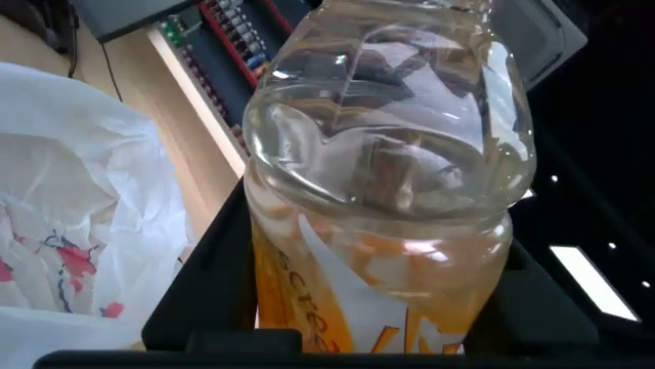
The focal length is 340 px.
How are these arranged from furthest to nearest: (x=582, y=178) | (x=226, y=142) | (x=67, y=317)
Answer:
(x=582, y=178) → (x=226, y=142) → (x=67, y=317)

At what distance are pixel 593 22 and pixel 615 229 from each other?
1.511 m

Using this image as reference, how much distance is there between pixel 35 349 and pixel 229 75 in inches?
86.25

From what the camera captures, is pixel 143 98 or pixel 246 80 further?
pixel 246 80

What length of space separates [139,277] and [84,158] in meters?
0.169

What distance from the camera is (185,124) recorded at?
0.623m

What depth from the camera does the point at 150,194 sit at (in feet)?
1.384

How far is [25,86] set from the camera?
0.301 metres

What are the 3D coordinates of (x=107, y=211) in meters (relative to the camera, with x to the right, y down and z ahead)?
(-0.260, 0.034, 0.397)

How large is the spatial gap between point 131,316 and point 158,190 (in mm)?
165

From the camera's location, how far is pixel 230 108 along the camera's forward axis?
215.5cm

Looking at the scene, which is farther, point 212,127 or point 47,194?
point 212,127

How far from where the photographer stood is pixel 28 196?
1.110ft

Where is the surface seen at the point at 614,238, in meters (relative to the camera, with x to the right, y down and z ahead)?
(2.169, 0.417, 2.495)

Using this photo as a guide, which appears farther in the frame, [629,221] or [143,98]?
[629,221]

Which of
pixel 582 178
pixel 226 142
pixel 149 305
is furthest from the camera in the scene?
pixel 582 178

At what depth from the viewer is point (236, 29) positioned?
2.213 metres

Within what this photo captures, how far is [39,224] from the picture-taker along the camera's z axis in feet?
1.080

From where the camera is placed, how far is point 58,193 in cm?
37.2

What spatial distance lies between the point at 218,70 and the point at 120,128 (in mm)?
1987

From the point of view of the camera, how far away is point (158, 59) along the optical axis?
0.642m

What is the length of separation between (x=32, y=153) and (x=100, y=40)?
227mm

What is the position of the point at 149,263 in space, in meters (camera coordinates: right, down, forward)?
(-0.196, 0.090, 0.371)
